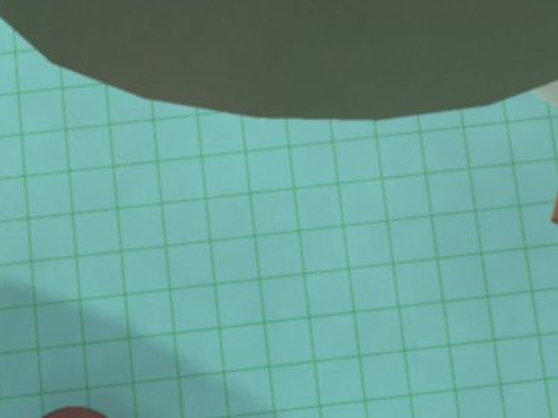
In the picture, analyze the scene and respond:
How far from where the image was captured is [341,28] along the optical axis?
10.44 inches

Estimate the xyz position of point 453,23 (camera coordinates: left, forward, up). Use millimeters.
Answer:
(-26, 262, 28)

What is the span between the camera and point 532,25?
10.27 inches

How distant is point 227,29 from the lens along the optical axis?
267mm

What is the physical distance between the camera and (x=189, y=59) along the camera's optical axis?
0.921ft

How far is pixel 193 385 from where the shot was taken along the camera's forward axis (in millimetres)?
594

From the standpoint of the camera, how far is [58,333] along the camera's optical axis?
1.970 ft

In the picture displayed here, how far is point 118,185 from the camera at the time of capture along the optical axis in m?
0.614

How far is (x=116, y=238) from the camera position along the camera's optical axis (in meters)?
0.609

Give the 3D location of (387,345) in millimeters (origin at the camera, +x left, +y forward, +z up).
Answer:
(-37, 595, -47)

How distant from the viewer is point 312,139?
61.6cm
